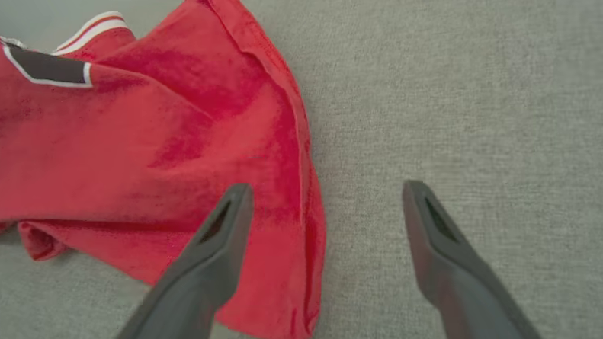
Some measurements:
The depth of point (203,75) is 22.3 cm.
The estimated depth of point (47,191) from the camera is 20.6 cm.
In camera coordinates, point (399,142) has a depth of 18.2 cm.
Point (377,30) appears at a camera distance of 23.9 cm.
